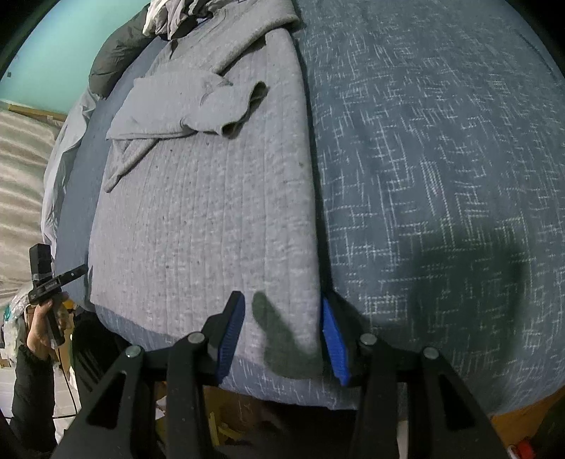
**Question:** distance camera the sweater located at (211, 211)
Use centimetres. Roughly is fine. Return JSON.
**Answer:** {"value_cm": 18}

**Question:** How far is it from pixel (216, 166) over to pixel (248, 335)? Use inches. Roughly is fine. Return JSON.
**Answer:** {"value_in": 6}

